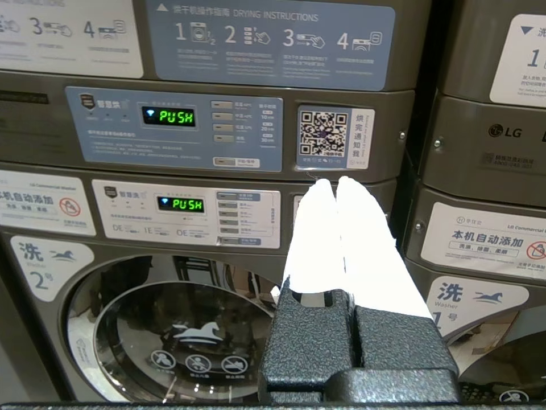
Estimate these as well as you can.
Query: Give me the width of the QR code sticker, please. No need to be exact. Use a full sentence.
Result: To fit around the QR code sticker, the fingers should spread 6 centimeters.
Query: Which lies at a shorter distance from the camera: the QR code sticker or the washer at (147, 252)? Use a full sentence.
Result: Between the QR code sticker and the washer at (147, 252), the one closer to the camera is the QR code sticker.
